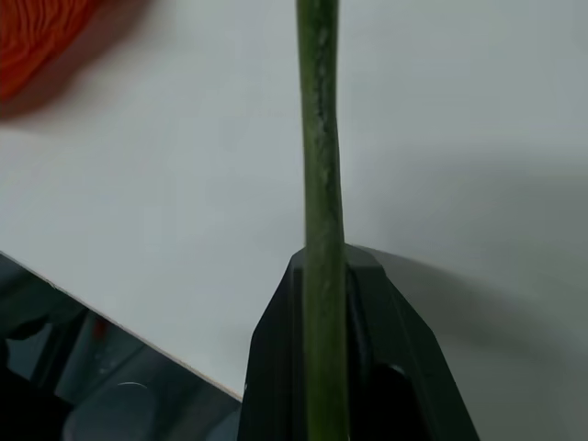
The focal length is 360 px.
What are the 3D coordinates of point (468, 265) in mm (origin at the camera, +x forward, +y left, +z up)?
(99, -49, -12)

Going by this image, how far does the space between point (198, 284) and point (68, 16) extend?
0.125 metres

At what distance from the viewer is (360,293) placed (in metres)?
0.068

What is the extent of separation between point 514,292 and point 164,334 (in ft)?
0.351

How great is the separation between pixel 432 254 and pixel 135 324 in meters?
0.101

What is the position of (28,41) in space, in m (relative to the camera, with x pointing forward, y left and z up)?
(0.143, 0.105, 0.073)

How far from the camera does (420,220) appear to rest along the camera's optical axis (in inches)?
4.01

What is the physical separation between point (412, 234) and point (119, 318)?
4.08 inches

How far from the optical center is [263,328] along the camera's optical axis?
69mm

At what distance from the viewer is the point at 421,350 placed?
63 millimetres

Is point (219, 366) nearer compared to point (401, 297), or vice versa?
point (401, 297)

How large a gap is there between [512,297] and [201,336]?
0.304 ft

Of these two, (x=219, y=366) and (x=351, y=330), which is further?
(x=219, y=366)

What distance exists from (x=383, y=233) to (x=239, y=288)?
4.9 centimetres

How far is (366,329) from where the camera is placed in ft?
0.206

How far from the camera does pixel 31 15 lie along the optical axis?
0.137m

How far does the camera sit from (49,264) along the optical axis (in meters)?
0.143

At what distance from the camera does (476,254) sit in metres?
0.099

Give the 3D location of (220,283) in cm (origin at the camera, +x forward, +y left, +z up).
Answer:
(12.1, 2.3, -2.0)

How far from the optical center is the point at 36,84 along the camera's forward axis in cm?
16.0
